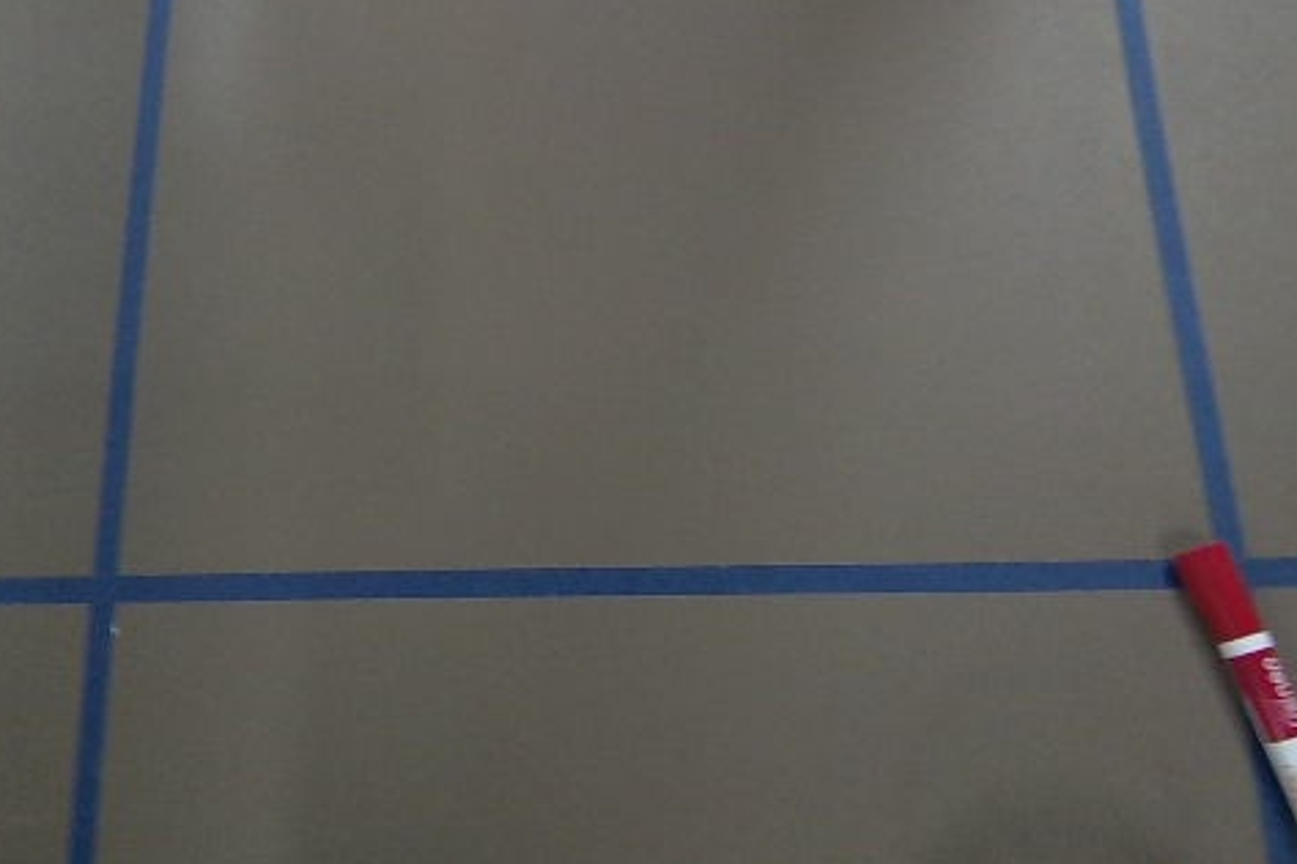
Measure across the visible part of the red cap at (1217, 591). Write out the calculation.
Actual span ≈ 3.0 cm
Endpoints: (1198, 549), (1237, 637)
Span in pixels = √((1237 - 1198)² + (637 - 549)²) = 96 px
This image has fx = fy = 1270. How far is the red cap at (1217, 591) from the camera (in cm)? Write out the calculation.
Depth = focal length · actual span / span in pixels = 1270 · 3.0 / 96 = 39.7 cm
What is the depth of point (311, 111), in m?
0.526
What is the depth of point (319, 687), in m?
0.456
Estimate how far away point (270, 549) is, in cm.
47.3
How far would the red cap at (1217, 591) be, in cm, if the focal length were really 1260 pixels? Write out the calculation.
Depth = focal length · actual span / span in pixels = 1260 · 3.0 / 96 = 39.4 cm
